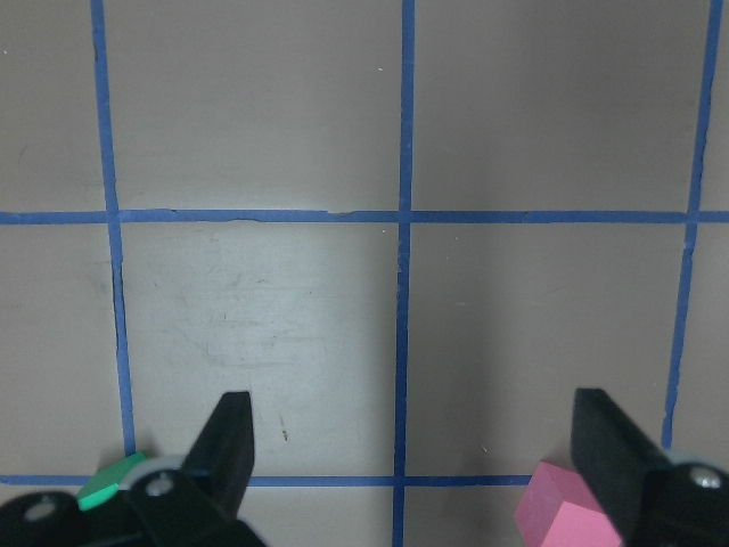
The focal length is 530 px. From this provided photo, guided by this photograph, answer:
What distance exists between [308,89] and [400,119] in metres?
0.08

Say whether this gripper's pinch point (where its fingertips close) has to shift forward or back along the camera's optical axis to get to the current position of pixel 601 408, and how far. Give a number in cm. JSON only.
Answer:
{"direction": "back", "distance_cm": 3.1}

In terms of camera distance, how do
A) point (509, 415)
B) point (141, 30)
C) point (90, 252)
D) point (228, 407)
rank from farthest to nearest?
point (509, 415), point (90, 252), point (141, 30), point (228, 407)

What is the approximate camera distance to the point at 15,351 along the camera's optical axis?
0.46 meters

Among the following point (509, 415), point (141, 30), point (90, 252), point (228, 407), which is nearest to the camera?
point (228, 407)

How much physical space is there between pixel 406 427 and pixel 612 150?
0.29m

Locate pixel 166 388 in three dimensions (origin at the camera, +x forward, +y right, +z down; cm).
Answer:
(46.3, -18.0, 10.1)

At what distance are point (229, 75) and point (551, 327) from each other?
337 mm

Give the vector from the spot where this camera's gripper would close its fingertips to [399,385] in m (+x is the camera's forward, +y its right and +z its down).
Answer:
(0.307, 0.011, 0.061)

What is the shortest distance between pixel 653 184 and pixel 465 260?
0.17 meters

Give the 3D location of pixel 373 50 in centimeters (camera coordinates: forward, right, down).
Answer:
(41.6, 0.0, -17.3)

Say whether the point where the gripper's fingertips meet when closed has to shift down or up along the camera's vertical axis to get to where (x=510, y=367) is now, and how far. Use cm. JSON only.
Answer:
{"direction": "down", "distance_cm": 4.5}

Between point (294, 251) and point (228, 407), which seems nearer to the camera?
point (228, 407)

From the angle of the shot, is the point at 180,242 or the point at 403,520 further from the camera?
the point at 403,520

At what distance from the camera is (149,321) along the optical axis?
0.45m

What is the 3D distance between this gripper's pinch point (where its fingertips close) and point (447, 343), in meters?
0.31

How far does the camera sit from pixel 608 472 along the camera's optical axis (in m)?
0.12

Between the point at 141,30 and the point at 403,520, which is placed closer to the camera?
the point at 141,30

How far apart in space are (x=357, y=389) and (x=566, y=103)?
11.57 inches

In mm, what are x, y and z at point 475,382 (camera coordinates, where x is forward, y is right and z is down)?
(466, 89, 97)

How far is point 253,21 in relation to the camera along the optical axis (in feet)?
1.35

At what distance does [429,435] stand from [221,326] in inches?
8.13

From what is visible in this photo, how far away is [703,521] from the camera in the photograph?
86 mm

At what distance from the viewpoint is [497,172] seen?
43.4 cm

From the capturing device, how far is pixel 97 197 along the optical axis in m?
0.43

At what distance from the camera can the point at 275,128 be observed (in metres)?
0.42

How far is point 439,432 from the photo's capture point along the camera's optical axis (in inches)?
18.68
